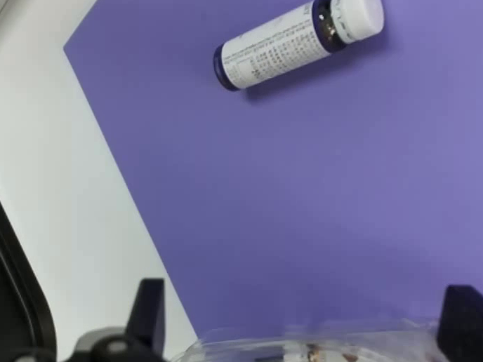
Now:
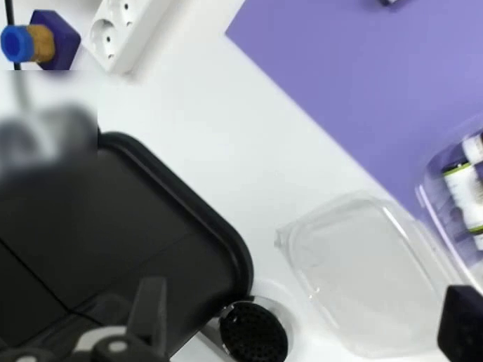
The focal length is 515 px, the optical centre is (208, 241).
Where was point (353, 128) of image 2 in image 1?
[179, 240]
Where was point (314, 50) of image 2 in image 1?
[153, 113]
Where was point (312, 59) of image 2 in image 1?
[148, 125]
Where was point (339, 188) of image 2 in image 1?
hidden
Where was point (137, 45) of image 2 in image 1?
out of view
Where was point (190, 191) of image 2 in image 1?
[9, 231]
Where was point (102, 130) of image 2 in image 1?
out of view
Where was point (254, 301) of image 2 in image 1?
out of view
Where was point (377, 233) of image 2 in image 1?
out of view
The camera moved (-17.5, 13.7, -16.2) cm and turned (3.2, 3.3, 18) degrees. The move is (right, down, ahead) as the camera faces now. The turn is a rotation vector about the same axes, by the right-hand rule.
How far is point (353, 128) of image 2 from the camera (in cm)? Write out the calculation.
Match in image 1: (179, 240)
Lens distortion: small
With the camera's turn undone = (179, 240) rotated by (-3.2, -3.3, -18) degrees = (155, 282)
Shift in x = 155 − 353 = -198 px
Pixels from centre = 155 − 208 = -53 px
Depth = (focal length × move right − pixels from centre × move ahead) ÷ shift = (515 × (-17.5) − (-53) × (-16.2)) ÷ (-198) = (-9012.5 − 858.6) ÷ (-198) = -9871.1 ÷ (-198) = 49.9 cm
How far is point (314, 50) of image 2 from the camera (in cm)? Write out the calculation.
Match in image 1: (153, 113)
Lens distortion: small
With the camera's turn undone = (153, 113) rotated by (-3.2, -3.3, -18) degrees = (92, 169)
Shift in x = 92 − 314 = -222 px
Pixels from centre = 92 − 208 = -116 px
Depth = (focal length × move right − pixels from centre × move ahead) ÷ shift = (515 × (-17.5) − (-116) × (-16.2)) ÷ (-222) = (-9012.5 − 1879.2) ÷ (-222) = -10891.7 ÷ (-222) = 49.1 cm
